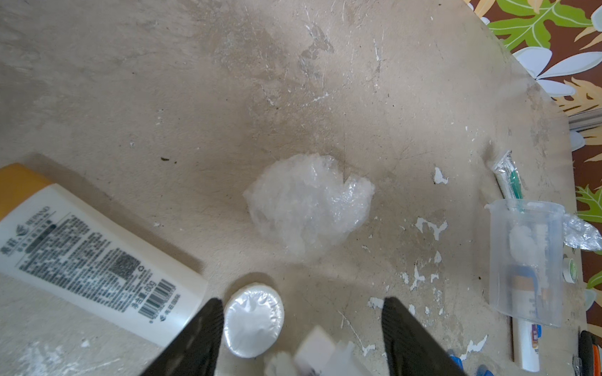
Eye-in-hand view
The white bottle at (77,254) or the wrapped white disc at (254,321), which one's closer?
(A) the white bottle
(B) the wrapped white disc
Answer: (A)
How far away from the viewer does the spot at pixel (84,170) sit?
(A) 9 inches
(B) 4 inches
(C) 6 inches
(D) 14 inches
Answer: (C)
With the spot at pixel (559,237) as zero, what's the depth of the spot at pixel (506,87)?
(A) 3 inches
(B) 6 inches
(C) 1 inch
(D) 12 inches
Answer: (B)
